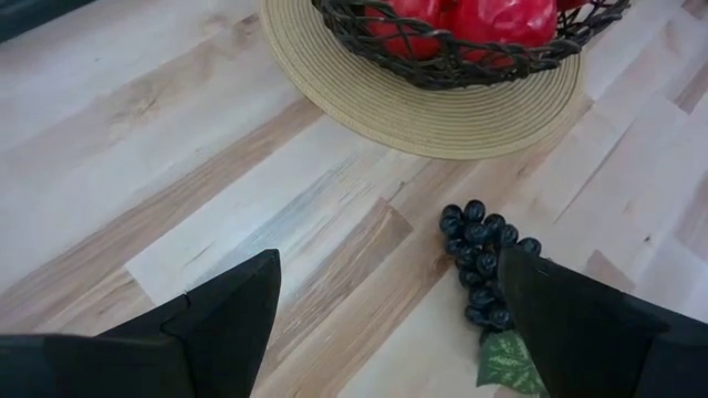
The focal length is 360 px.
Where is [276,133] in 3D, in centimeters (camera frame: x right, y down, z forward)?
(-7.3, -6.3, 32.0)

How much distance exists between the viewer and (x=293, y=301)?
27.6cm

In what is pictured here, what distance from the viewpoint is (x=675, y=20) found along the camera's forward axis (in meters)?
0.47

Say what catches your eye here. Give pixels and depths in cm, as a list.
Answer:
- grapes [480,265]: 27.3 cm

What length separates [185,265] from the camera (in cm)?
27.2

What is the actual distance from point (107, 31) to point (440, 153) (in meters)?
0.33

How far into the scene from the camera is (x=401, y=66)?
300 millimetres

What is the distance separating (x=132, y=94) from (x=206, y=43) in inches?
3.28

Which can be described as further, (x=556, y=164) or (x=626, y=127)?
(x=626, y=127)

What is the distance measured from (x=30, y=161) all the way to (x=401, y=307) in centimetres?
31.4

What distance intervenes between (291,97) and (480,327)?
10.28 inches

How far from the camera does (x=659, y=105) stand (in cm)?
41.1

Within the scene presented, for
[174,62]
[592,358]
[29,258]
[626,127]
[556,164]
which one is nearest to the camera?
[592,358]

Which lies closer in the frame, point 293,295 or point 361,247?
point 293,295

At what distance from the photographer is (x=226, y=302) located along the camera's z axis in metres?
0.07

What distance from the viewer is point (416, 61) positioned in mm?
268

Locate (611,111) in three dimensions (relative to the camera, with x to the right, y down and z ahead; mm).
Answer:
(283, -103, 396)

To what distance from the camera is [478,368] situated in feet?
0.92
